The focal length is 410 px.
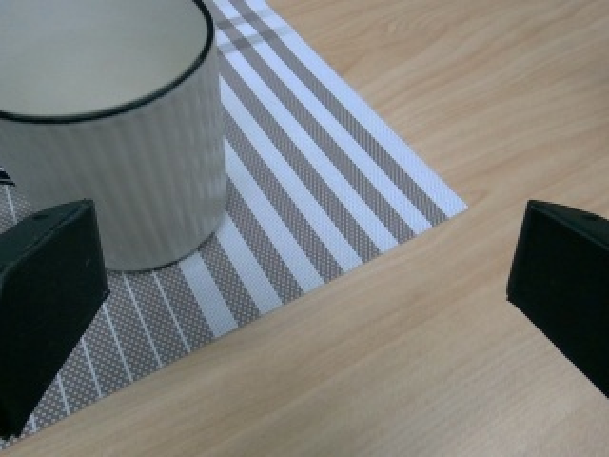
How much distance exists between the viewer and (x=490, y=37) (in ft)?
1.08

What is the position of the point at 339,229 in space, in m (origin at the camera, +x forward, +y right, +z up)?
(0.216, 0.018, 0.000)

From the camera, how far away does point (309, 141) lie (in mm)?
248

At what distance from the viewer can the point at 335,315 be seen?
19.0cm

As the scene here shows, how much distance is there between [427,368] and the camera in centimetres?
18.1

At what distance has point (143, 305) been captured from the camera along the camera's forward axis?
0.18 meters

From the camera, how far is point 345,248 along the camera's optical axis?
210 millimetres

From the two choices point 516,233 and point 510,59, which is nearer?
point 516,233

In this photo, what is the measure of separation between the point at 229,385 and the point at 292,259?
2.57 inches

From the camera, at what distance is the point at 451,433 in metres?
0.17

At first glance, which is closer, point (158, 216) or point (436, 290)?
point (158, 216)

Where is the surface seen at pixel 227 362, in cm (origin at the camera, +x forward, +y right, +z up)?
(17.3, -3.3, -5.7)

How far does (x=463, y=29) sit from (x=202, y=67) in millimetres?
272

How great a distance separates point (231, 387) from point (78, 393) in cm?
6.1

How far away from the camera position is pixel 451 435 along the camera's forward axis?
0.17m

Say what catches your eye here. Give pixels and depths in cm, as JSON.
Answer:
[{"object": "mat mug", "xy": [88, 115], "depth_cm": 11.9}]

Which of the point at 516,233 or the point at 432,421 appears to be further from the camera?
the point at 516,233

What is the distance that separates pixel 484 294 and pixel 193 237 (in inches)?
5.56
